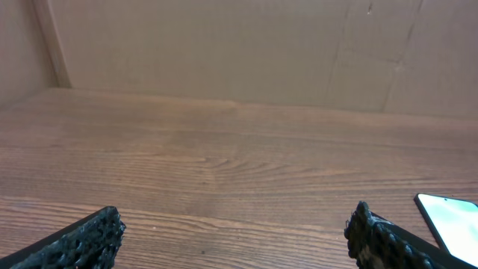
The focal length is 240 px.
Should the jaws be shifted right to match up with the phone?
yes

After going 3 inches forward, am I still short of the phone?
yes

